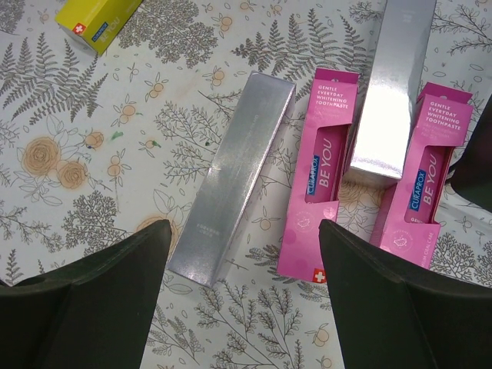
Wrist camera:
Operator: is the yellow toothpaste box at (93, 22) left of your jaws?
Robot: yes
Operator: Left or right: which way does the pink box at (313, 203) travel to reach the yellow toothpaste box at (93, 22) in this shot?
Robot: left
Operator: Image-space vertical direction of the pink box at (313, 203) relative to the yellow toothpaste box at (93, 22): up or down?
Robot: down
